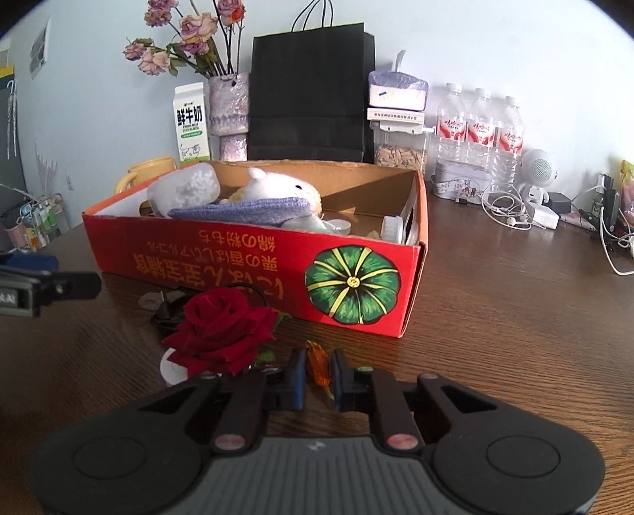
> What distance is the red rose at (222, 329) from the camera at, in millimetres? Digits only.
133
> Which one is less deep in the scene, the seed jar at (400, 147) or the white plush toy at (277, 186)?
white plush toy
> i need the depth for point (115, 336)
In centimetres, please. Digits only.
19.0
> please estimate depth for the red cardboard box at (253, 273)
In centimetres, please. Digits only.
19.8
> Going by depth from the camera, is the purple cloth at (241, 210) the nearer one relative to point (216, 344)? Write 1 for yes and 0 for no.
0
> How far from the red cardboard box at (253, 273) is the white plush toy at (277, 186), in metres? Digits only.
0.078
